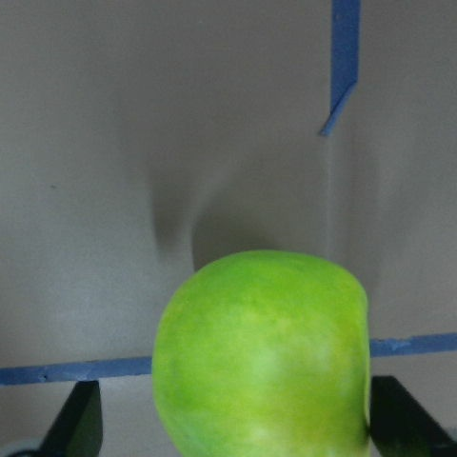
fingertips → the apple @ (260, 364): 37 millimetres
